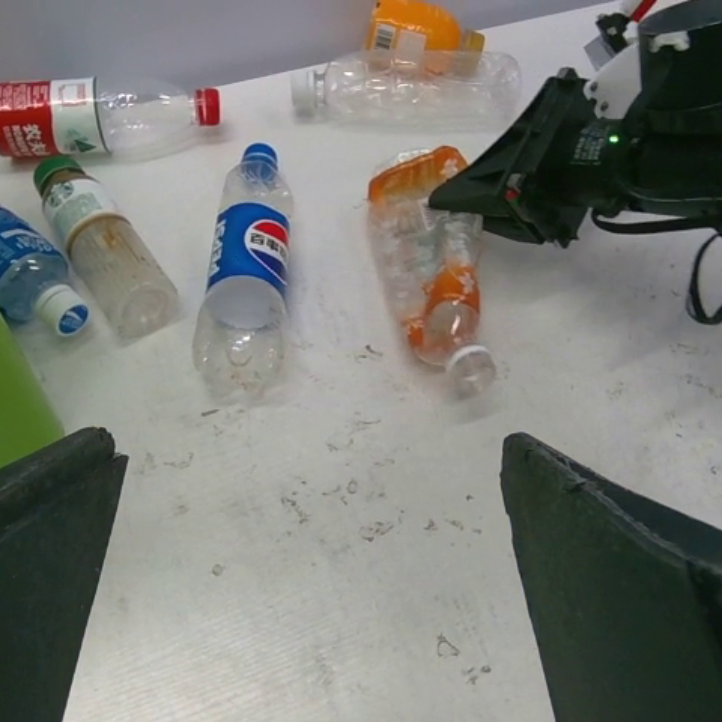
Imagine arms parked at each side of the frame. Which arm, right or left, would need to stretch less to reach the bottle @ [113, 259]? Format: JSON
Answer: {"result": "left"}
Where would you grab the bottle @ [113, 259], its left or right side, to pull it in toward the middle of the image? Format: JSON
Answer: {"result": "right"}
